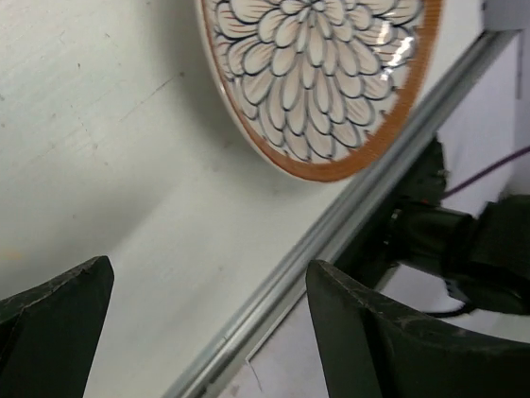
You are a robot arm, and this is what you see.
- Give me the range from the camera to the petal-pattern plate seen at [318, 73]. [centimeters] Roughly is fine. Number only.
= 25
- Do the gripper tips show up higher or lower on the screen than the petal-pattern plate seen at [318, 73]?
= lower
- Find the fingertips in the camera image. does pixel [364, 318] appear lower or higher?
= lower
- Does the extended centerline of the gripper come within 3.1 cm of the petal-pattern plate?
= no
